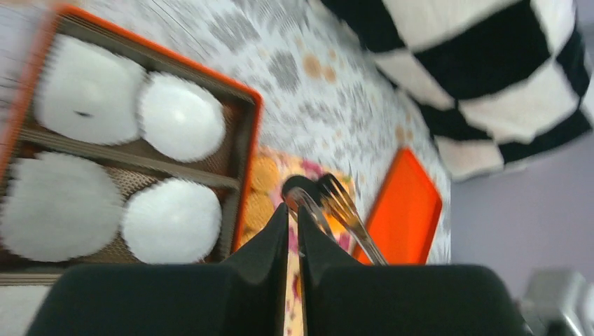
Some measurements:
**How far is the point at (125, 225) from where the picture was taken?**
approx. 0.287 metres

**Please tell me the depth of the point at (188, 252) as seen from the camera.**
approx. 0.326 metres

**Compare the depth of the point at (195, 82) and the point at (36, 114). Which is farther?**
the point at (195, 82)

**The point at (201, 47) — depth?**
approx. 0.367 metres

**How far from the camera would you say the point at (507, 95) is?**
approx. 0.492 metres

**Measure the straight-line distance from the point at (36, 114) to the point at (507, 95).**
approx. 0.620 metres

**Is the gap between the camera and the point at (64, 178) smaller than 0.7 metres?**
yes

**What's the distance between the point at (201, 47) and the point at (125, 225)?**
approx. 0.224 metres

